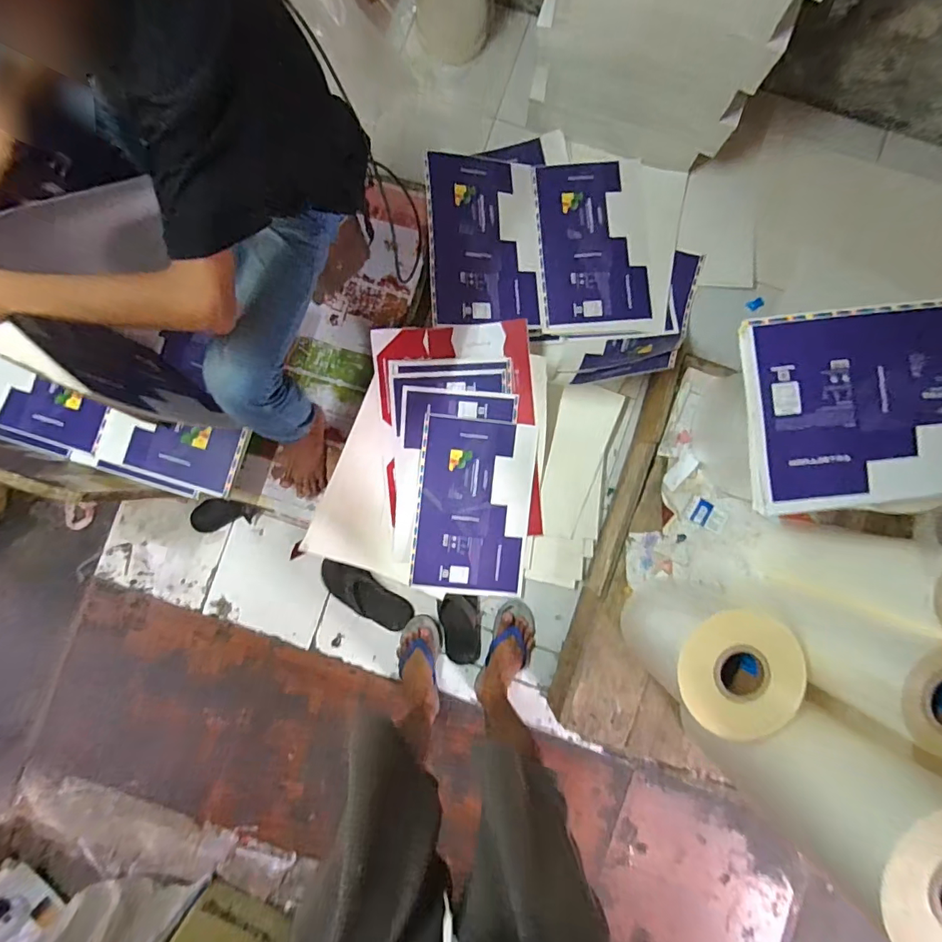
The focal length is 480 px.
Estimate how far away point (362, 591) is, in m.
1.212
